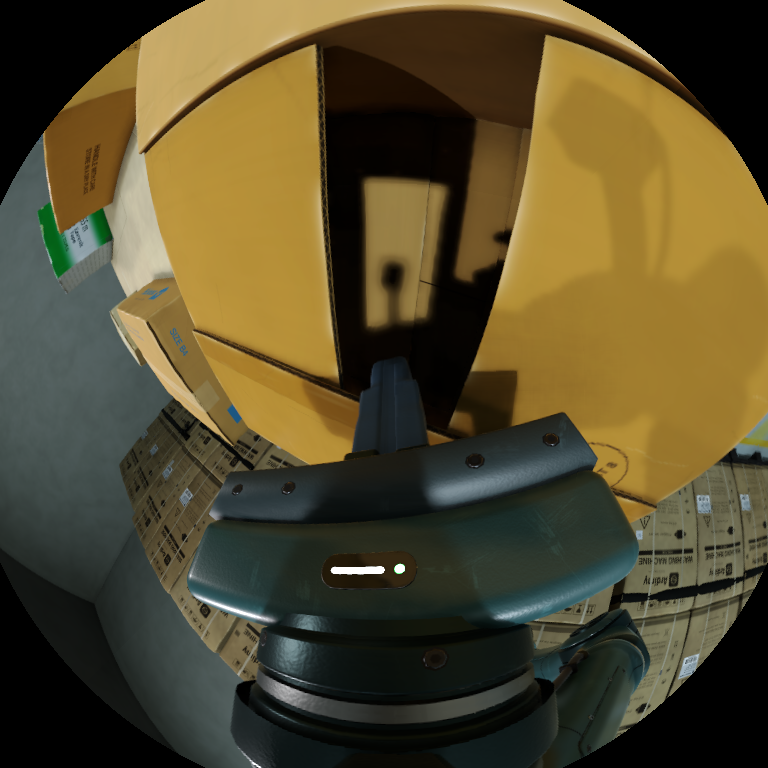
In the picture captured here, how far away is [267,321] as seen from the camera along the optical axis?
141mm

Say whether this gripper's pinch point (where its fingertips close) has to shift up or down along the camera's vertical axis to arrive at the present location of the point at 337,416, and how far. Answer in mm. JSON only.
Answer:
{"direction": "down", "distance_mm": 28}

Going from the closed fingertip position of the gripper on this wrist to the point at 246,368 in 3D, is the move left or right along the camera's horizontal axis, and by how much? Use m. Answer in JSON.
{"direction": "left", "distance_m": 0.117}

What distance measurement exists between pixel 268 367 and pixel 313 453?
121mm

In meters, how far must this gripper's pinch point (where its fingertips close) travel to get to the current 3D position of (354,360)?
0.212

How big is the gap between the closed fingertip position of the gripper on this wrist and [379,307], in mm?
147

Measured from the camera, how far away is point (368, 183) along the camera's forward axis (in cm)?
17.9

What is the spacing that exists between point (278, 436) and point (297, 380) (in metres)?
0.146

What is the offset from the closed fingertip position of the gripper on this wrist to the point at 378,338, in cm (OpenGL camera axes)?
(-1.2, 4.9, -15.6)

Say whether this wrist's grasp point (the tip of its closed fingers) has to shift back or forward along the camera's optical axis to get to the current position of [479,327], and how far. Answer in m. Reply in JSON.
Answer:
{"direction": "forward", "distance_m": 0.085}

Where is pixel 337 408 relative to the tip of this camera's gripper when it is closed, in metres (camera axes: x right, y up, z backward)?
(-0.035, -0.022, -0.008)

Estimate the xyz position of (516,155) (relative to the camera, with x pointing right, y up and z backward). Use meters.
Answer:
(0.099, 0.171, -0.118)

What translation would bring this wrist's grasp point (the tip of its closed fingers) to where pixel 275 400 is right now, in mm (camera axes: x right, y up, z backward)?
(-96, -20, -48)

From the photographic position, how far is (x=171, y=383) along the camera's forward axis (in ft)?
1.554

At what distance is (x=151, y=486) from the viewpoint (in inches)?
60.55

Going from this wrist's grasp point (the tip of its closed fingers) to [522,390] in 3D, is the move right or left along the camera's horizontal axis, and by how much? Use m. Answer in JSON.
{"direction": "right", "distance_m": 0.053}

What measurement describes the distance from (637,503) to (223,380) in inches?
14.86

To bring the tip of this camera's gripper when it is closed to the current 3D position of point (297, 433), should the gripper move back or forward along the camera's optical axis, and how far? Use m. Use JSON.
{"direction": "forward", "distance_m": 0.079}

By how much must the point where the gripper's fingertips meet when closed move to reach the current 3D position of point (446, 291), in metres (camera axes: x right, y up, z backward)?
(0.055, 0.083, -0.079)

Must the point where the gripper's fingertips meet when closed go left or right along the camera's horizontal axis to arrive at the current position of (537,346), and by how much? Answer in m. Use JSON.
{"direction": "right", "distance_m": 0.050}
